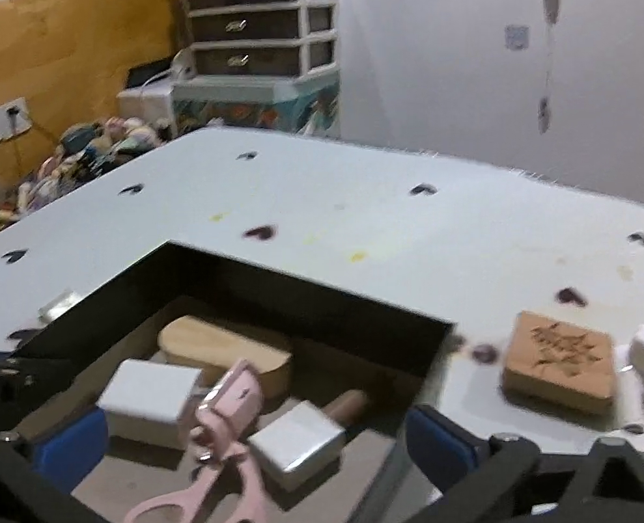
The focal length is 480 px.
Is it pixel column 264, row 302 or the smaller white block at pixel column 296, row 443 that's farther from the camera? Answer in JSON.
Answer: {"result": "pixel column 264, row 302"}
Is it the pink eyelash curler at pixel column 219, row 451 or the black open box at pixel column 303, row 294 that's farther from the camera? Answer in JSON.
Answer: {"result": "black open box"}
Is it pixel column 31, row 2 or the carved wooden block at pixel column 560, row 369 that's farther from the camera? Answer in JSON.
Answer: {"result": "pixel column 31, row 2"}
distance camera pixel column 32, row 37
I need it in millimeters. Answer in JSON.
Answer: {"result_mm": 968}
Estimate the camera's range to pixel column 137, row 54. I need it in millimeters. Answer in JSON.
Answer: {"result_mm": 1278}
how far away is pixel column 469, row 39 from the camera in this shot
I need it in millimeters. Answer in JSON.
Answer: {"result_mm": 1048}
